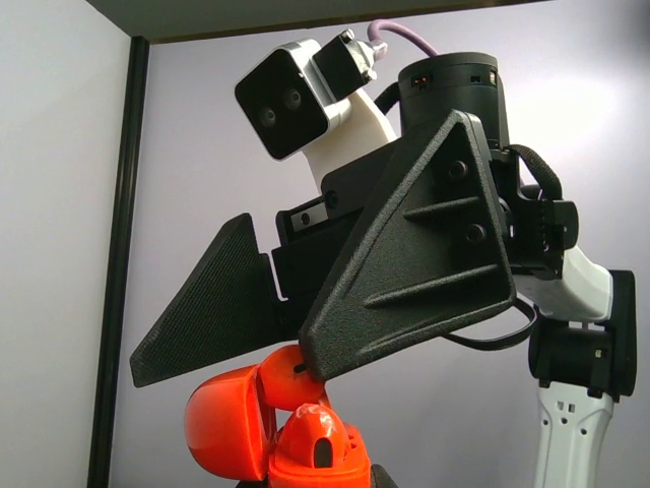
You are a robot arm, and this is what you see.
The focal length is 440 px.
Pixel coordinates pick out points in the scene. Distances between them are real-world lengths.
> Measure how far the point at (546,330) and the point at (42,202) are from each other.
0.791 m.
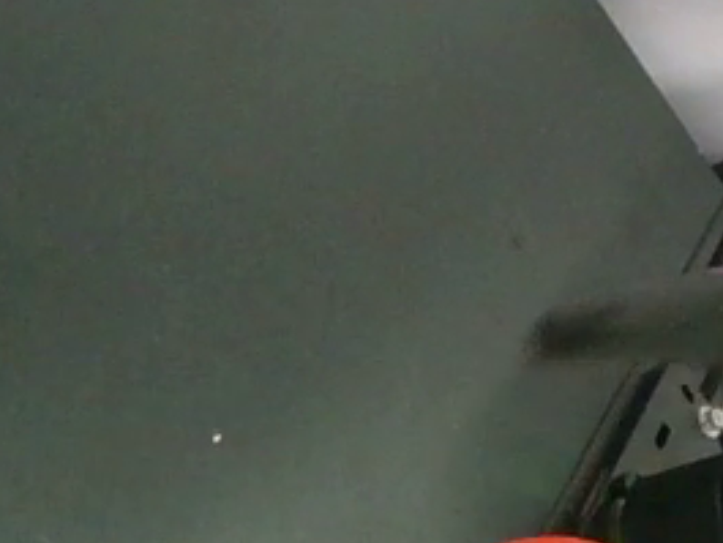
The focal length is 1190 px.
> Measure how far the point at (525,162) and the point at (612,255) are from each other.
0.066 m.
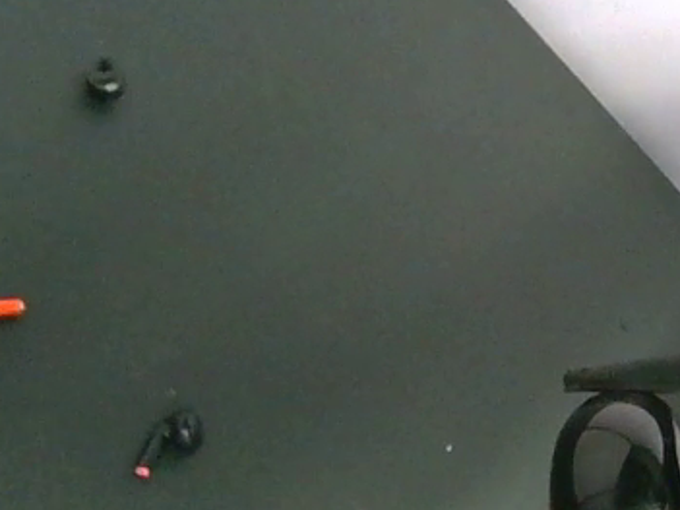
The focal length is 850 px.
> Measure how far the point at (84,204) and the point at (332,148) are from each other.
0.153 m.
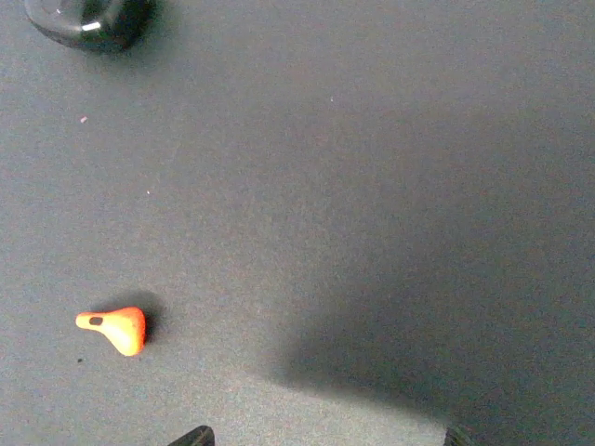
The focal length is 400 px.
> Measure how far the point at (14,348) and the point at (73,150) are from each other.
0.087 m.
